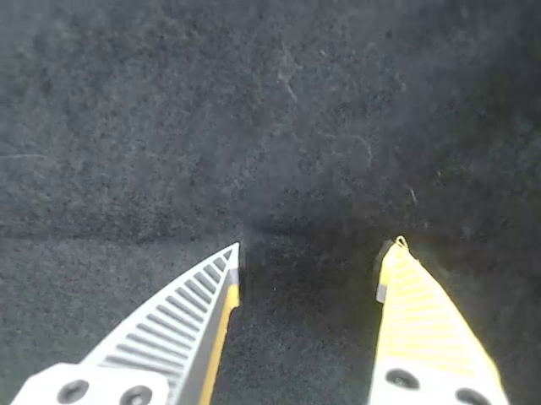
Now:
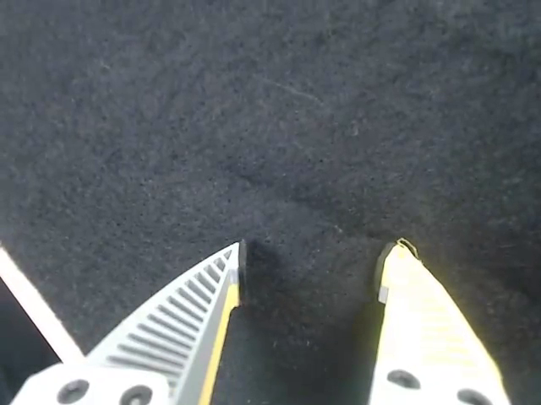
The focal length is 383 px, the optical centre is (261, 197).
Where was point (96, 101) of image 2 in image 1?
out of view
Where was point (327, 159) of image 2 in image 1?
[73, 196]
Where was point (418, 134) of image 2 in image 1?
[128, 147]
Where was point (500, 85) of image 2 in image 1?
[164, 80]
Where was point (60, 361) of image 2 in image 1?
out of view
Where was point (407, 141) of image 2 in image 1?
[124, 155]
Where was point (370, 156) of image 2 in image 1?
[104, 180]
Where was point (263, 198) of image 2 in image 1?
[46, 248]
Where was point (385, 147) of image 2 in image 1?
[110, 168]
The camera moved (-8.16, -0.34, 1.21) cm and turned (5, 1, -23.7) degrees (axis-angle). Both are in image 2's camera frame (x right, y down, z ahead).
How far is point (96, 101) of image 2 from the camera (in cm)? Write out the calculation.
In image 1: out of view, so can't triangulate
Depth ≈ 12.6 cm
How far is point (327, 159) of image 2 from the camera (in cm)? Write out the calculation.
In image 1: (73, 196)
Lens distortion: small
Corrected for the turn = (73, 196) rotated by (-5, -1, 23.7) degrees = (75, 151)
Parallax in x = 75 - 327 = -252 px
Pixels from centre = 75 - 261 = -186 px
Depth = (focal length · move right - pixels from centre · move ahead) / parallax = (383 · (-8.16) - (-186) · 1.21) / (-252) = (-3125.28 - (-225.06)) / (-252) = -2900.22 / (-252) = 11.5 cm
